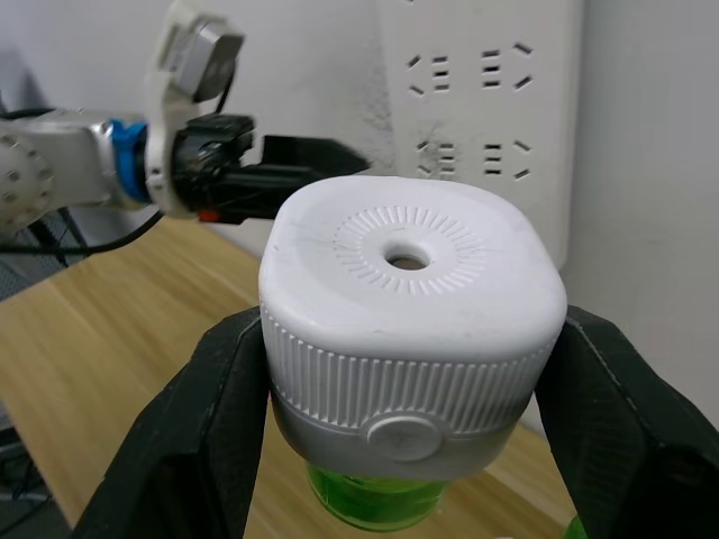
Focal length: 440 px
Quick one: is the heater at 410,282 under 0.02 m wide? no
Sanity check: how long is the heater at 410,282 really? 0.083 m
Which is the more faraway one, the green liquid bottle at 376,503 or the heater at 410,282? the green liquid bottle
